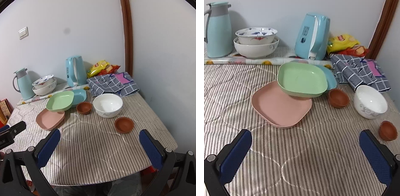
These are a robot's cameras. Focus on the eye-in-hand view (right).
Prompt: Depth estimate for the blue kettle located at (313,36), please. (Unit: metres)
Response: 0.463

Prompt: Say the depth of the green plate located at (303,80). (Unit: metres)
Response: 0.394

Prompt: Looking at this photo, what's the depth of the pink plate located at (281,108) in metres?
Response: 0.344

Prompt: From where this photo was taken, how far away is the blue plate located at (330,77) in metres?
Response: 0.466

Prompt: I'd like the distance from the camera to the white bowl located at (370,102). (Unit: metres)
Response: 0.397

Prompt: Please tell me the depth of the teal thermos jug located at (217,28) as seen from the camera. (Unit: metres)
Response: 0.371

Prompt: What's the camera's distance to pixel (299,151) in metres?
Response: 0.269

